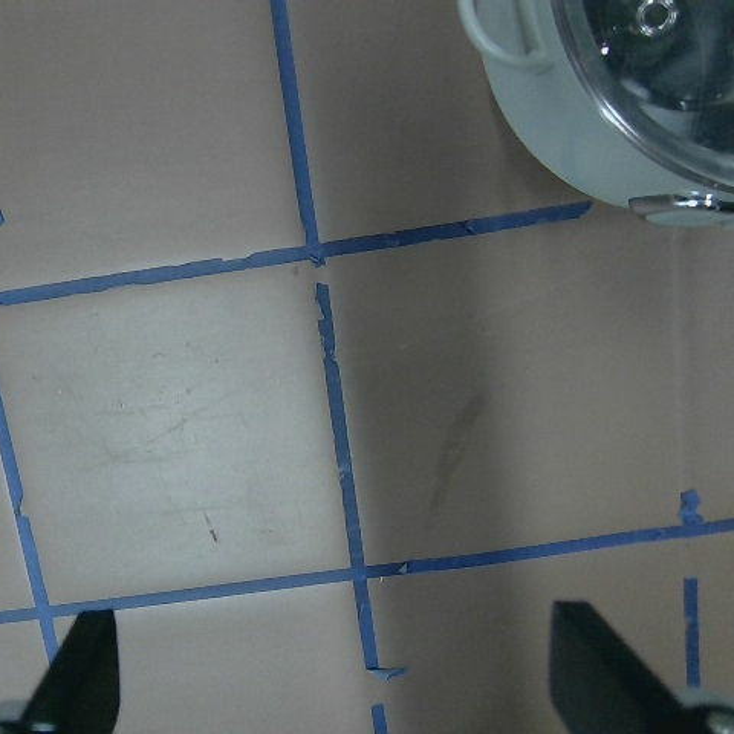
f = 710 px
### Depth reading at the pot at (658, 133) (millimetres)?
332 mm.

### Work out how far left or right the pot is from the claw. In millimetres, please.
Right by 169 mm.

### by how far is the pot above or below the gripper axis in the wrist cam image
In millimetres, please.
Up by 150 mm.

